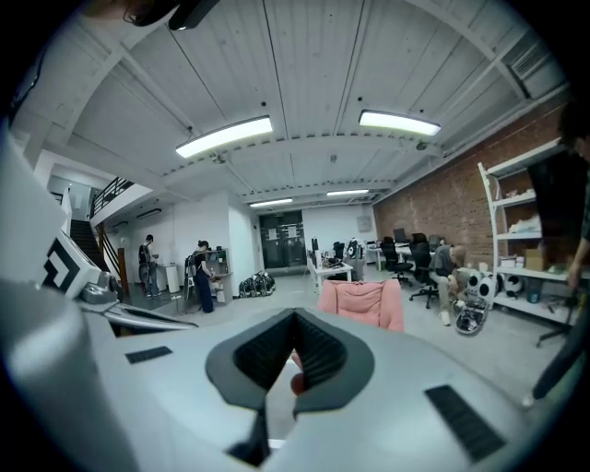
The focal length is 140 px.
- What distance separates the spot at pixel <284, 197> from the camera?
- 376.0 centimetres
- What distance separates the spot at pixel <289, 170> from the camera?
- 298.6 centimetres
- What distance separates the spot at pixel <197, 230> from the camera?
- 327.8 centimetres
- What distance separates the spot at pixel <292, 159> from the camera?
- 255.6 centimetres
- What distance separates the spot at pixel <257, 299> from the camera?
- 313.5 centimetres
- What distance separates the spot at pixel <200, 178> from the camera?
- 257.8 centimetres
